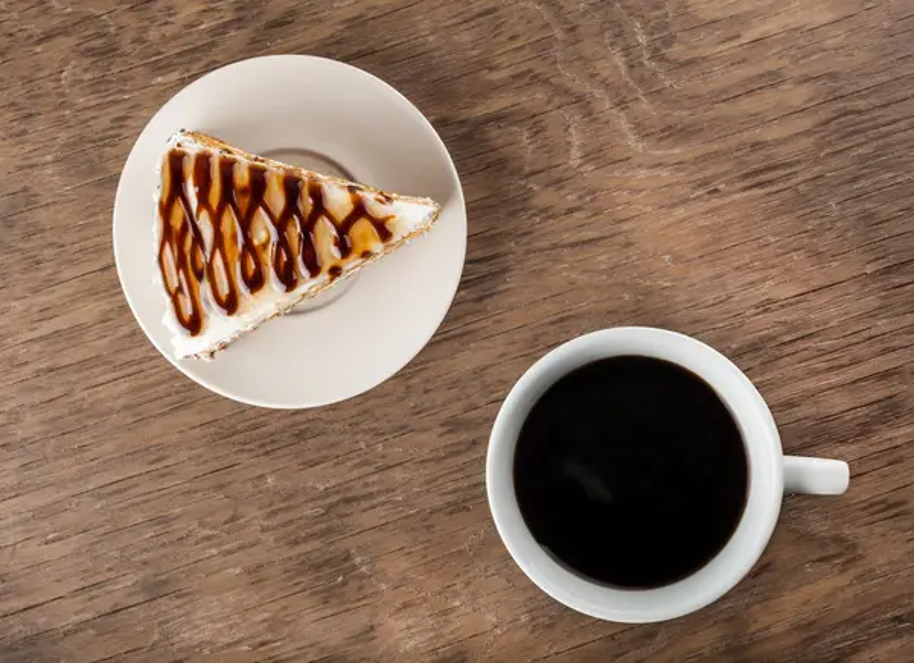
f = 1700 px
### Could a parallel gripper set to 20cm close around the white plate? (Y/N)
Y

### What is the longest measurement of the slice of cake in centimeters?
10.9cm

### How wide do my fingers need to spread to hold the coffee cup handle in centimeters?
1.2cm

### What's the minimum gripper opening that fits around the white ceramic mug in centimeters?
10.2cm

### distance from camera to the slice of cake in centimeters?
66.0cm

